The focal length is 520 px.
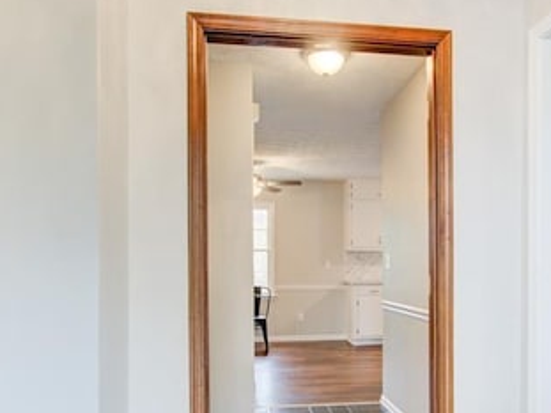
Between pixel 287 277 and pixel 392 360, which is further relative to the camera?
pixel 287 277

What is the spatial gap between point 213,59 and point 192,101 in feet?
4.66

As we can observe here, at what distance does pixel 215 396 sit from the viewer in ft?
11.0

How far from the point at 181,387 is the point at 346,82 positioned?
2.41 metres

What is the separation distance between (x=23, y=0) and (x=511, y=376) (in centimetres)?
219

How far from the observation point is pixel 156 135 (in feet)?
6.73

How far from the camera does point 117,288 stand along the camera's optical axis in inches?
71.0

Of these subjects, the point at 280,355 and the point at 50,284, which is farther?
the point at 280,355

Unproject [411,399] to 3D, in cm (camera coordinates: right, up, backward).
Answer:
(97, -136, -347)

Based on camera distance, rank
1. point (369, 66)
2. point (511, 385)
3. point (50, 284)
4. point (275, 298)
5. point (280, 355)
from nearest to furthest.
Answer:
point (50, 284) < point (511, 385) < point (369, 66) < point (280, 355) < point (275, 298)

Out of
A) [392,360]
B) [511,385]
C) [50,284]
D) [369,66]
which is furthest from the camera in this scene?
[392,360]

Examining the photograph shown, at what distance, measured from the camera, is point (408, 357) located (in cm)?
356

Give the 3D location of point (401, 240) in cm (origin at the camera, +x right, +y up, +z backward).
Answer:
(94, -26, -376)

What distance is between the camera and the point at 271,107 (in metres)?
4.28

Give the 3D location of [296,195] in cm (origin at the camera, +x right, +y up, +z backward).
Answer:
(37, 14, -819)

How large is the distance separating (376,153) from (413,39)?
12.4 feet

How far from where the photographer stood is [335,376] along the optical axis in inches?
209

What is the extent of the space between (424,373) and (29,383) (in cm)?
246

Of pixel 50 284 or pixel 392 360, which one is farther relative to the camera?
pixel 392 360

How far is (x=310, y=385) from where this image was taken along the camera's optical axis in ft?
16.3

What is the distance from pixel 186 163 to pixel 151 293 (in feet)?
1.67

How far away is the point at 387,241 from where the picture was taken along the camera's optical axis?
13.6 ft

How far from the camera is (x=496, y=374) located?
6.78ft
